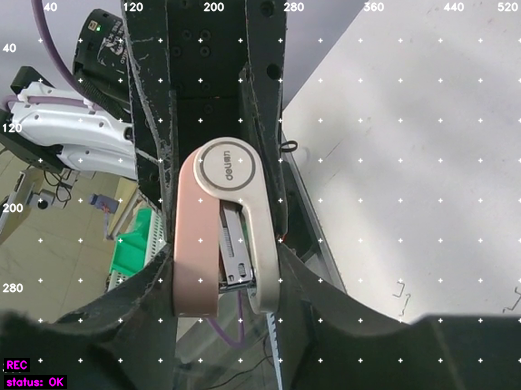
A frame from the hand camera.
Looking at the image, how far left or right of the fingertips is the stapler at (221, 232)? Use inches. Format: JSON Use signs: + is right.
{"right_in": -0.1}
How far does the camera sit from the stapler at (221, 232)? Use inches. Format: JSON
{"estimate_in": 5.0}
